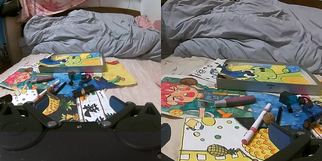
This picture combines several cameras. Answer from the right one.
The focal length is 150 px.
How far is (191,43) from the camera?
2.558 feet

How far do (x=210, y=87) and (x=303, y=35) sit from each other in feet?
1.887

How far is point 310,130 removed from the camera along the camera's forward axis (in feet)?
0.999

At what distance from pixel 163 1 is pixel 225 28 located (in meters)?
0.621

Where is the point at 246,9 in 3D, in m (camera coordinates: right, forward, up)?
(0.033, 0.732, 0.369)

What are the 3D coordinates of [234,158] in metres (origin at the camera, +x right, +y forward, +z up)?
(-0.008, 0.228, -0.129)

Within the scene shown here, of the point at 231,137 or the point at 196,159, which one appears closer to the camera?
the point at 196,159

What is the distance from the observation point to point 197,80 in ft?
1.709

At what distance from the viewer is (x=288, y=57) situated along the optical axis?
2.306 ft

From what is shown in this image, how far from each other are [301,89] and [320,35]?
45.5 centimetres

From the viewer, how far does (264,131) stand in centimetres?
30.1

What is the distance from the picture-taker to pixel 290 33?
0.748 m

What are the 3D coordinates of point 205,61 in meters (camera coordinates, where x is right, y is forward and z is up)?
(-0.176, 0.740, 0.093)

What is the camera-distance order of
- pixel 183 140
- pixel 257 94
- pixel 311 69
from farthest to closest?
1. pixel 311 69
2. pixel 257 94
3. pixel 183 140

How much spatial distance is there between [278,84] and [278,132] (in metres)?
0.357

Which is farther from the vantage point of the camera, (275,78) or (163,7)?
(163,7)

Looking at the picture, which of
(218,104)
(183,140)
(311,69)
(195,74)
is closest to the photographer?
(183,140)

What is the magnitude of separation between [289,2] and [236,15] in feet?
2.075

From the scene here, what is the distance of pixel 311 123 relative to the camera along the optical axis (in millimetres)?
302

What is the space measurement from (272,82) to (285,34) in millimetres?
400

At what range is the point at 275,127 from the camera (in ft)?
0.410

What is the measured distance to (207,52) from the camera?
2.548 ft

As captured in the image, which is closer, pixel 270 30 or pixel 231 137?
pixel 231 137
